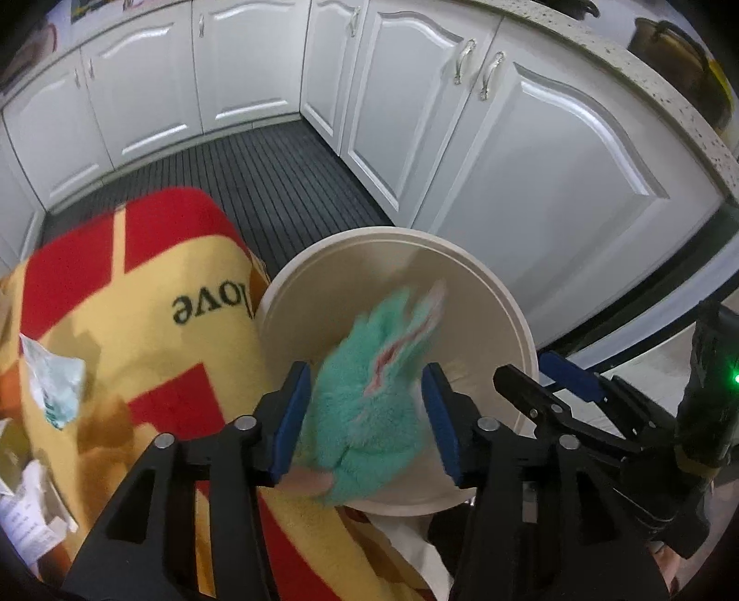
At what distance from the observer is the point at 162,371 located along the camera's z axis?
12.1 centimetres

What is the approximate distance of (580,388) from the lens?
150 mm

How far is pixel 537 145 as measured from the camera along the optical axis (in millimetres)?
348

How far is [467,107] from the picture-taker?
0.43 m

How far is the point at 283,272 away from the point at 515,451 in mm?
215

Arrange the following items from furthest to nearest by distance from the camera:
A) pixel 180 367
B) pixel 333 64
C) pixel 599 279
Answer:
pixel 333 64 > pixel 599 279 > pixel 180 367

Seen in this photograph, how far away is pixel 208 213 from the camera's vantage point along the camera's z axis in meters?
0.18

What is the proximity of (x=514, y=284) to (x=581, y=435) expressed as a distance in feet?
1.58

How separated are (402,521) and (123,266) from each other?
0.65 meters

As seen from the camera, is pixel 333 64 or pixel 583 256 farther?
pixel 333 64

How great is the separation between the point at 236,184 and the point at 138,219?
86.5cm

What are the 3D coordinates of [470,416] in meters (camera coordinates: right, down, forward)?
(0.034, 0.037, 0.081)

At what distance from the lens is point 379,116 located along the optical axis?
0.67 metres

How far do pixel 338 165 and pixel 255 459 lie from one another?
1108 millimetres

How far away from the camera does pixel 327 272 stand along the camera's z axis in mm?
280

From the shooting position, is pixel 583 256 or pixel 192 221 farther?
pixel 583 256

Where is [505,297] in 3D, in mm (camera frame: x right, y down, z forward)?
(146, -5, 271)

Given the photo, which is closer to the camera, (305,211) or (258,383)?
(258,383)

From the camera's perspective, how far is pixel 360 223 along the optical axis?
88.0cm

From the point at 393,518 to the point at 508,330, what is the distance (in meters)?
0.50

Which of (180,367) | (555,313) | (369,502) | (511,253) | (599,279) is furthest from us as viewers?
(511,253)

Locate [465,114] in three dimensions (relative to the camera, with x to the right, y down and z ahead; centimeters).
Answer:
(19.4, -36.4, 44.0)

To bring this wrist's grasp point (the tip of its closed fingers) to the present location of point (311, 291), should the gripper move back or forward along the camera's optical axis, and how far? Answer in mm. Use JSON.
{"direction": "forward", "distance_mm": 150}

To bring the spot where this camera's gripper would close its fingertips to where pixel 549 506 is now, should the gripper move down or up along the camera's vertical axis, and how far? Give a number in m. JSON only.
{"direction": "down", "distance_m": 0.017}

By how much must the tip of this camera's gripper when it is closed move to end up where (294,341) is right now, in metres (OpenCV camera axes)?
(-0.076, 0.008, 0.166)

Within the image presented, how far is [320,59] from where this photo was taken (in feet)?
2.54

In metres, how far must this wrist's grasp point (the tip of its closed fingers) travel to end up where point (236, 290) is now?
0.09
